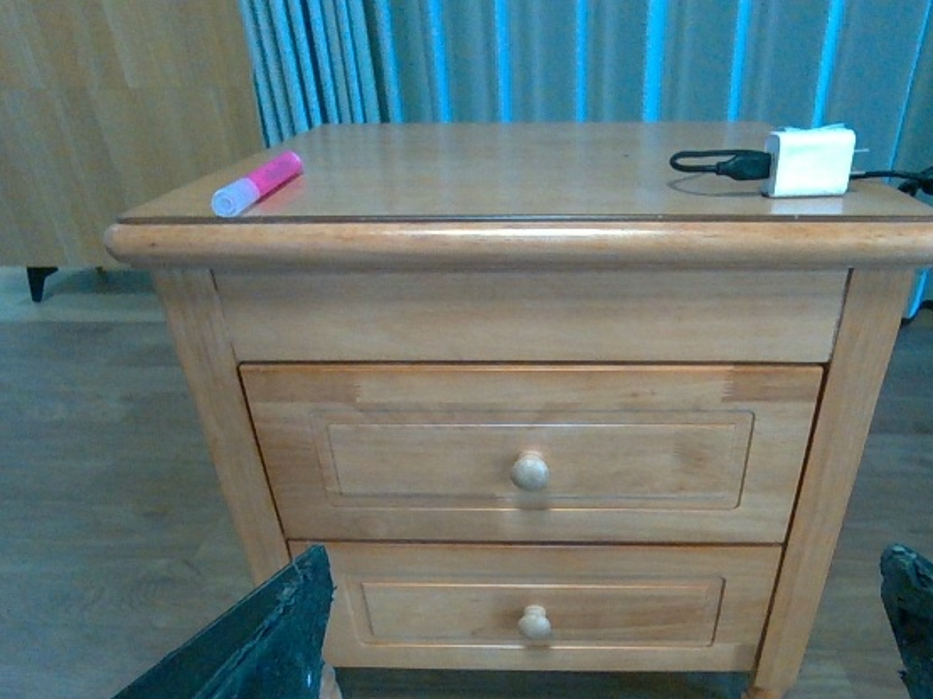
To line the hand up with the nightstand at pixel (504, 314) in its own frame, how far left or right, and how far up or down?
You'd move 0.031 m left and 0.082 m down.

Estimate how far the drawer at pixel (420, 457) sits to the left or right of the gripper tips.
It comes to 0.091 m left.

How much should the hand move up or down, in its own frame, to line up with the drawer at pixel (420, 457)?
It's 0.188 m down in the gripper's frame.

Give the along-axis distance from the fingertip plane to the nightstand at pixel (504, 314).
0.305 m in the pointing direction.

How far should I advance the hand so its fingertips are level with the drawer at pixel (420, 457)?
About 0.308 m along the axis.

